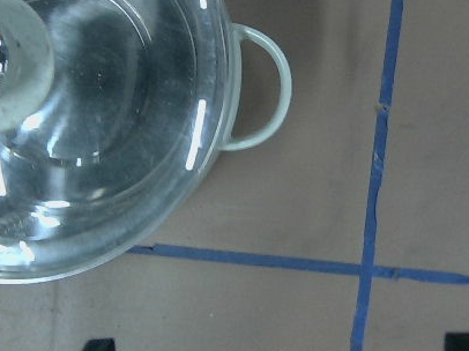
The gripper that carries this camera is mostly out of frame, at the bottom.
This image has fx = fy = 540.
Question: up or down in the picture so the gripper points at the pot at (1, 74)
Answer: Up.

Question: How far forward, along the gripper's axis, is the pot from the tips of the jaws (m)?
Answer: 0.083 m.

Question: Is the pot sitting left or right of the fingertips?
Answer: Left.

